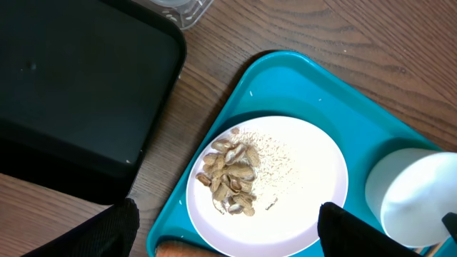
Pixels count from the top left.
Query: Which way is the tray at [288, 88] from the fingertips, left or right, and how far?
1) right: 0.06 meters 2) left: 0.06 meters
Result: 1) right: 0.06 meters
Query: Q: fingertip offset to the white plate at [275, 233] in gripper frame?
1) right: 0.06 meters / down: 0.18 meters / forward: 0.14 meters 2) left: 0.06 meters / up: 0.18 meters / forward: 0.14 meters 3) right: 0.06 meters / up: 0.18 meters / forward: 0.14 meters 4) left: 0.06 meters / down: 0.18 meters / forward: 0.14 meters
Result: 1) right: 0.06 meters / down: 0.18 meters / forward: 0.14 meters
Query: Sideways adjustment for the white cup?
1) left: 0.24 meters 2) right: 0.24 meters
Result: 2) right: 0.24 meters
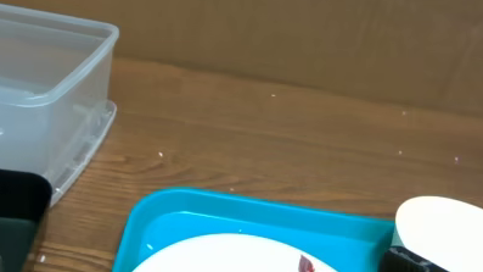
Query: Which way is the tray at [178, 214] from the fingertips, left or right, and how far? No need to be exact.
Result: Left: 0.01 meters
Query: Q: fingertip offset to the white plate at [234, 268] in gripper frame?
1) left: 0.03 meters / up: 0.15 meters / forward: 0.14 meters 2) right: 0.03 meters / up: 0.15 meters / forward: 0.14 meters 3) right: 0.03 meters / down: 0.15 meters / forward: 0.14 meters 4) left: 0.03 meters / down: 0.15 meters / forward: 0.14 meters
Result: 3) right: 0.03 meters / down: 0.15 meters / forward: 0.14 meters
